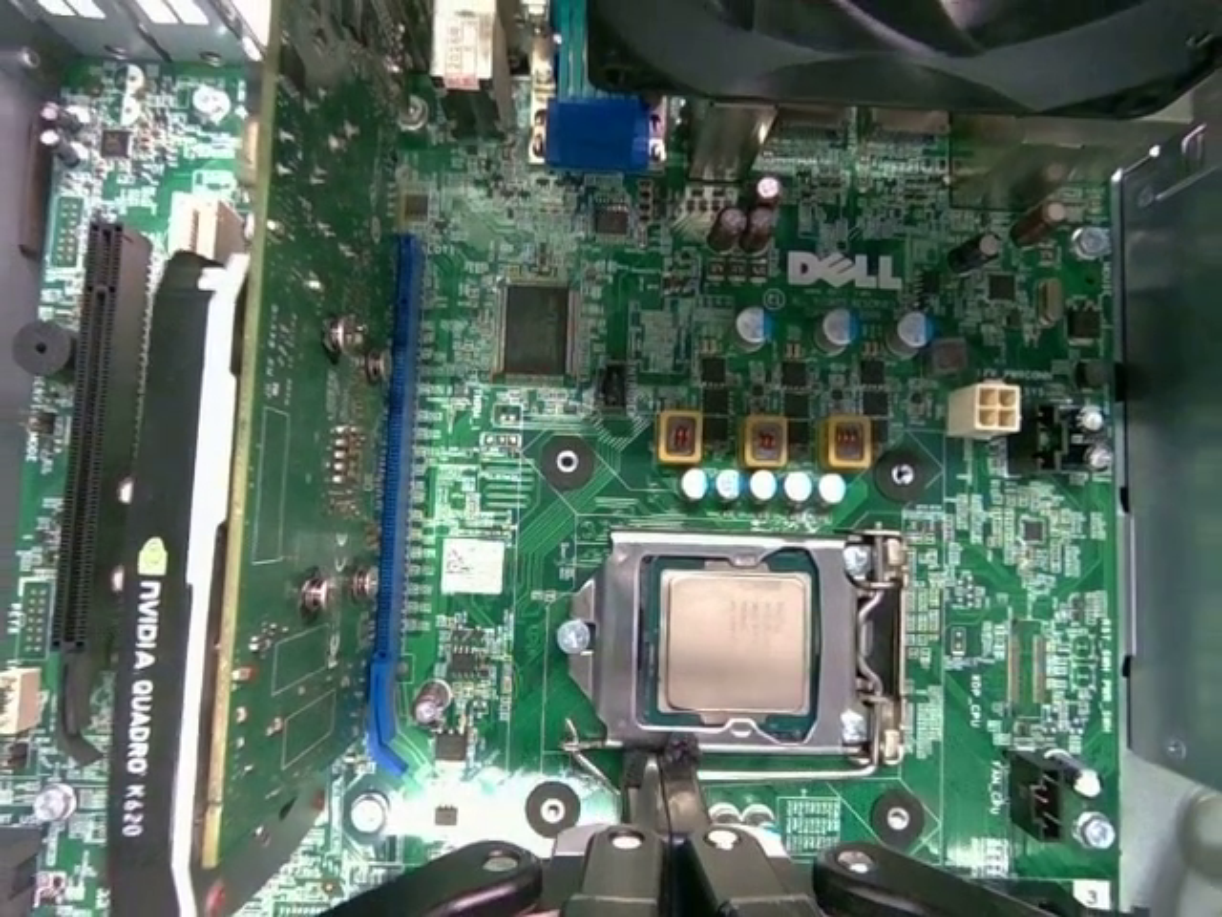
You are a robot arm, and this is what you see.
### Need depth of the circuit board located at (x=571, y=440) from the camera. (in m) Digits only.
0.168

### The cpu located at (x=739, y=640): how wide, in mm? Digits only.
31

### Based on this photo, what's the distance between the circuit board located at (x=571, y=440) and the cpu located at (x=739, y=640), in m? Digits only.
0.057

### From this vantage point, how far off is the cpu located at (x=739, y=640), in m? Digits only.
0.161

